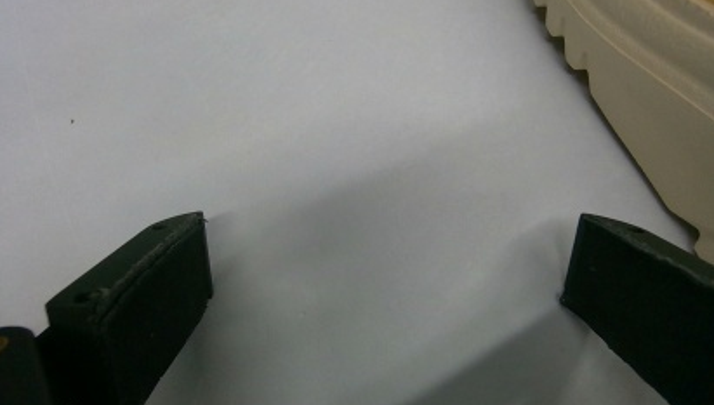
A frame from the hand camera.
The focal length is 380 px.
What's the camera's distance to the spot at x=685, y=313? 6.5 centimeters
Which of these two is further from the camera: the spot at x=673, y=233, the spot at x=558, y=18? the spot at x=558, y=18
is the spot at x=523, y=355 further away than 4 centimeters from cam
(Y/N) Y
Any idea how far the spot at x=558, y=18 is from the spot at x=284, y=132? 10.5 centimeters
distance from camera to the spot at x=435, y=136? 12.4 centimeters
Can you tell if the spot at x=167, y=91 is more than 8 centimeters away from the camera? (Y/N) Y
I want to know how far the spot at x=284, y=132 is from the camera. 12.5 centimeters
